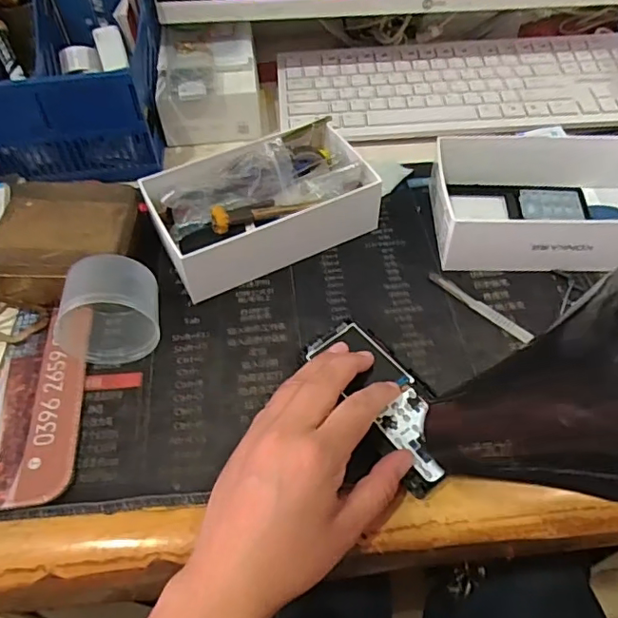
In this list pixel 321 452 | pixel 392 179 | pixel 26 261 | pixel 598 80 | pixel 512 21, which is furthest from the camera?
pixel 512 21

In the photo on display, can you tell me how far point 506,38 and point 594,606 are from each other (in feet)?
1.930

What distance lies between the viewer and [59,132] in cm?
46.6

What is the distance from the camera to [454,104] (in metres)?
0.540

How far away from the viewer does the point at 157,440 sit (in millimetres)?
356

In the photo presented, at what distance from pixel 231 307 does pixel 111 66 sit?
0.851 ft

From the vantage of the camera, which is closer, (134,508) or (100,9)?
(134,508)

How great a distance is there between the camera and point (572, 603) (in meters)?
0.511

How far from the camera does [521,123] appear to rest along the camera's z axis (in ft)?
1.725

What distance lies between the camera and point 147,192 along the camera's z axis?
434mm

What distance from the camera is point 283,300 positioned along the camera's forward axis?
0.421 meters

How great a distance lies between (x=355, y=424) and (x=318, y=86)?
1.278 feet

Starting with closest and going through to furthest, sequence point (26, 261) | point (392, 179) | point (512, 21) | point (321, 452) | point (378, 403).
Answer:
point (321, 452) < point (378, 403) < point (26, 261) < point (392, 179) < point (512, 21)

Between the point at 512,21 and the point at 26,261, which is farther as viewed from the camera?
the point at 512,21

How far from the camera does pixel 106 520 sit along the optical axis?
0.324 metres

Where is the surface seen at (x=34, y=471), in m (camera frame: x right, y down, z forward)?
(-0.168, 0.099, 0.335)

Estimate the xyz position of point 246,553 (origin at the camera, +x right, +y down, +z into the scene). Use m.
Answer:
(-0.031, 0.121, 0.270)

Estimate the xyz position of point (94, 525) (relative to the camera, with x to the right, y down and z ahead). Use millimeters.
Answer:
(-127, 128, 323)

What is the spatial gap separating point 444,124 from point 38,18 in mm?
378

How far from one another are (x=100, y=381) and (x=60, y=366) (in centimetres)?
3.2

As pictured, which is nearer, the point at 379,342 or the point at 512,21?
the point at 379,342

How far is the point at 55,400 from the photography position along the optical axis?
36.5 centimetres

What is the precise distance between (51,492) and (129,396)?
74 mm
